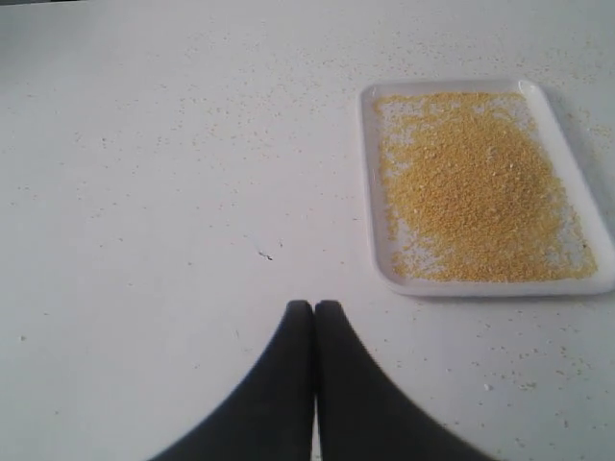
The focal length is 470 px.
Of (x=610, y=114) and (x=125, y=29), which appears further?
(x=125, y=29)

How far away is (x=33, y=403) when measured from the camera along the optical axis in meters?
0.329

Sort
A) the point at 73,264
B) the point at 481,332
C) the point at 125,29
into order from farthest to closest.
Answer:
the point at 125,29
the point at 73,264
the point at 481,332

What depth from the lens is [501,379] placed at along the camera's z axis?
325 millimetres

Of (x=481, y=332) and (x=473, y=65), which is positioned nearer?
(x=481, y=332)

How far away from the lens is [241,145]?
18.97 inches

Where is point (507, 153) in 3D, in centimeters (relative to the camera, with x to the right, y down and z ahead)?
(19.1, -5.3, 45.0)

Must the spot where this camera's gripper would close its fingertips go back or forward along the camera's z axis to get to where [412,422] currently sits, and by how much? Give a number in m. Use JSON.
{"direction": "back", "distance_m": 0.051}

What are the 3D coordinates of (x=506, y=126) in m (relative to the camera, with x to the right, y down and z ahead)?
(0.201, -0.083, 0.476)

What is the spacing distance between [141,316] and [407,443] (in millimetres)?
338

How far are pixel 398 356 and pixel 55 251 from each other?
29.7 cm

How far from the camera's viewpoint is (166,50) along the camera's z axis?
0.592 metres

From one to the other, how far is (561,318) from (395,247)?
0.130 meters

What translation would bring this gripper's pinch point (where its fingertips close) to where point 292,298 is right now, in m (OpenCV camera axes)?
(-0.012, 0.038, 0.250)

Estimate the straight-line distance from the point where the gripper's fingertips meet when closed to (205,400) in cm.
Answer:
23.9

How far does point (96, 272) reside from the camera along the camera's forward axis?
393 mm

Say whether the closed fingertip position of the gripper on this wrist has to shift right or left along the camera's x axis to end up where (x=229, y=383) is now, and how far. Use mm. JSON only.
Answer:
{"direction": "left", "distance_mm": 55}

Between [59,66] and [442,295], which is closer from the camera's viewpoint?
[442,295]

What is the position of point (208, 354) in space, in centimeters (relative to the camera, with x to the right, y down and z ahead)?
(-7.1, 10.6, 34.5)

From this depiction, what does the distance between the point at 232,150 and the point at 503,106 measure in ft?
0.931

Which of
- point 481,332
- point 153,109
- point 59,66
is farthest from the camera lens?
point 59,66

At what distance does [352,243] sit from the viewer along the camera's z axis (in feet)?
1.315

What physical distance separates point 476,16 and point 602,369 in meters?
0.450

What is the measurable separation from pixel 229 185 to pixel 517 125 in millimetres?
292

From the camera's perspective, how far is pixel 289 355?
0.088 meters

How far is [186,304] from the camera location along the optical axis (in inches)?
14.59

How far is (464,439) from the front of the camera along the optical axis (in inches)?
11.93
